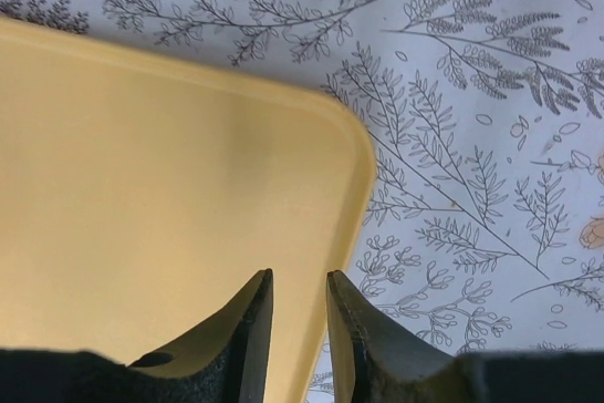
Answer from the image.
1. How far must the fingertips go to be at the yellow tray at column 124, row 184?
10.6 cm.
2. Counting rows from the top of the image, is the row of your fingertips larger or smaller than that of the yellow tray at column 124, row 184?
Larger.
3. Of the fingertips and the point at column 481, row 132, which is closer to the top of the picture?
The point at column 481, row 132.
